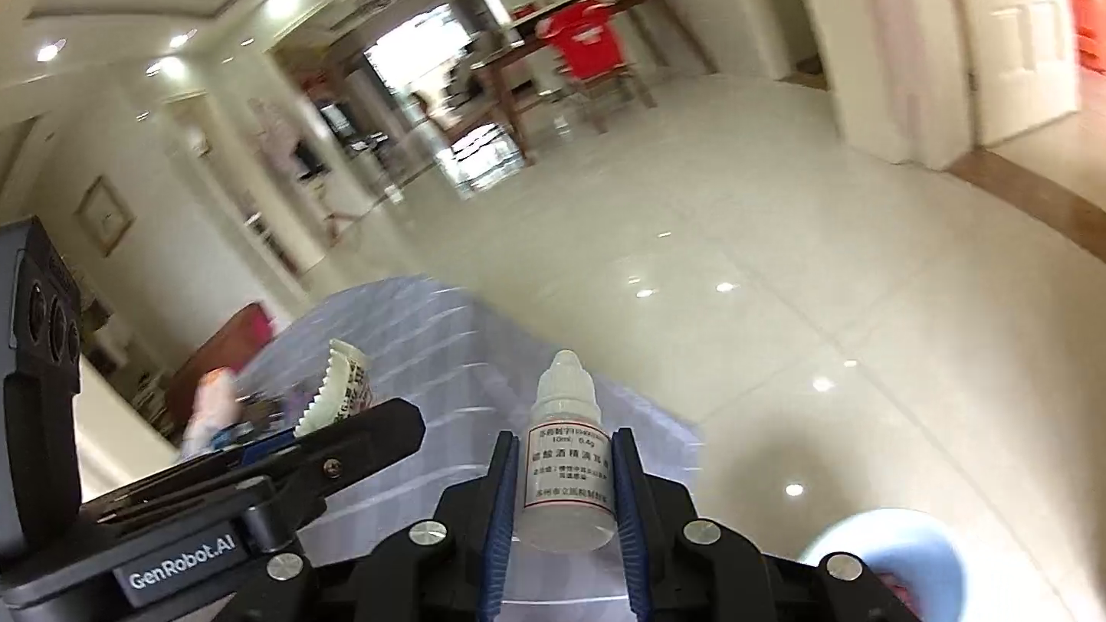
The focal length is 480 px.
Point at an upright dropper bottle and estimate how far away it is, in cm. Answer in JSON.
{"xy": [568, 459], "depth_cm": 11.6}
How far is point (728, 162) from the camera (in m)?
1.76
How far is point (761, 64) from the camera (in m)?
2.23
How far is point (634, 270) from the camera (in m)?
1.52
